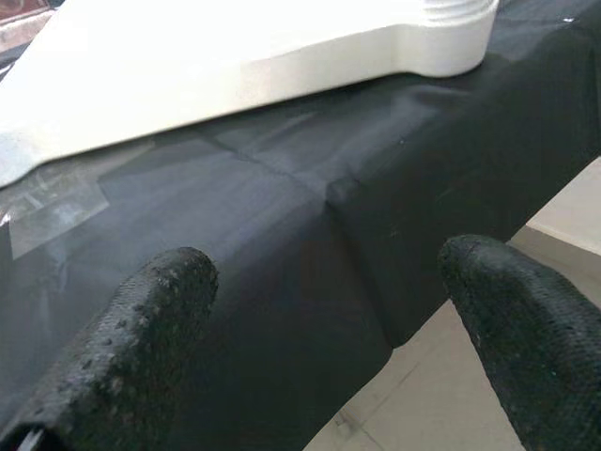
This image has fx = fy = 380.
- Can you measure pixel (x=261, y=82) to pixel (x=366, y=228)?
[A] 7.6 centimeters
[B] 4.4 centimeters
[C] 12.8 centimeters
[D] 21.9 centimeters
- [C] 12.8 centimeters
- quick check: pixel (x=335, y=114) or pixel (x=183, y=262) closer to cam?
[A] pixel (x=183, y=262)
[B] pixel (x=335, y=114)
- [A] pixel (x=183, y=262)
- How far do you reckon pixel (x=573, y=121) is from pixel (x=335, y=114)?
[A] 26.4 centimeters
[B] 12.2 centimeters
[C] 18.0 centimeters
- [C] 18.0 centimeters
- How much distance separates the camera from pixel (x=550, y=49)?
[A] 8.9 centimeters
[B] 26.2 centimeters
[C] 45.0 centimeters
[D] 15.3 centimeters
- [B] 26.2 centimeters
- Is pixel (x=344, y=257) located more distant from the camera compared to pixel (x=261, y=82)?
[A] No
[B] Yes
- [A] No
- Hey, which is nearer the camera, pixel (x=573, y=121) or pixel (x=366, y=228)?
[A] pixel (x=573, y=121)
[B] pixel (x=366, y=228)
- [B] pixel (x=366, y=228)
